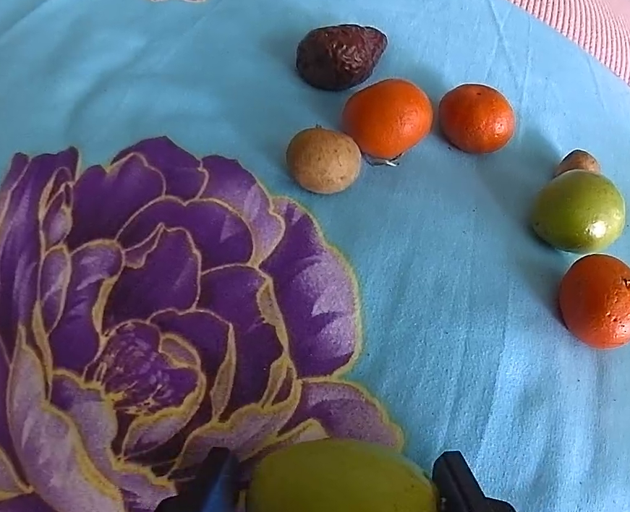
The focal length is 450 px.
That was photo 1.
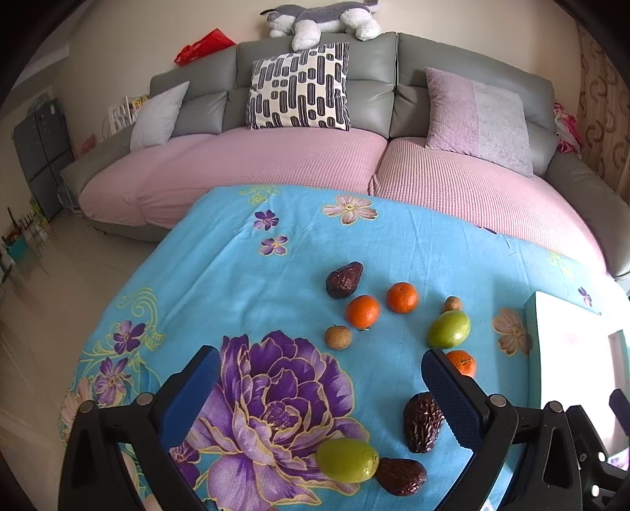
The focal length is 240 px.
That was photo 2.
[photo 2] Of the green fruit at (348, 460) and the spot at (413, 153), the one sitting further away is the spot at (413, 153).
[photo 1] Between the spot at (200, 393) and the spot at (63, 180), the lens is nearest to the spot at (200, 393).
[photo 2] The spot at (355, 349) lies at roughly 9.2 in from the camera.
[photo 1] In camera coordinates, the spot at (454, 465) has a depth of 3.9 in.
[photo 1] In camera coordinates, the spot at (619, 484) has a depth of 5.1 in.
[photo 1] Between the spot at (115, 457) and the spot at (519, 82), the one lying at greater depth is the spot at (519, 82).
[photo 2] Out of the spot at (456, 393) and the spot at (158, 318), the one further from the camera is the spot at (158, 318).
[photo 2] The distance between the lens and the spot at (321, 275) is 11.7 in.
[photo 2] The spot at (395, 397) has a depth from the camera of 7.8 in.
